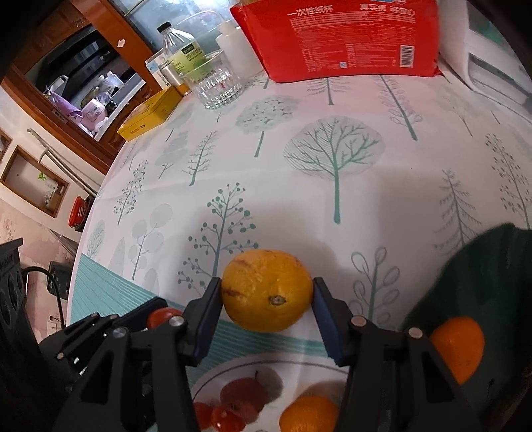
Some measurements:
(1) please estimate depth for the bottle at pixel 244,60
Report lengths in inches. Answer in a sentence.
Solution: The bottle at pixel 244,60 has a depth from the camera of 10.6 inches.
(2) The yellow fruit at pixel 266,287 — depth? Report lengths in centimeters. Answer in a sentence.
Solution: Looking through the camera, the yellow fruit at pixel 266,287 is about 9.7 centimeters away.
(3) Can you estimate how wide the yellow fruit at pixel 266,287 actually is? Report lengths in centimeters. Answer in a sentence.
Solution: The true width of the yellow fruit at pixel 266,287 is 5.0 centimeters.
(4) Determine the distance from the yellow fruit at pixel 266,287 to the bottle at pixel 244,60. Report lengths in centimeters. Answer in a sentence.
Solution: The distance of the yellow fruit at pixel 266,287 from the bottle at pixel 244,60 is about 37.4 centimeters.
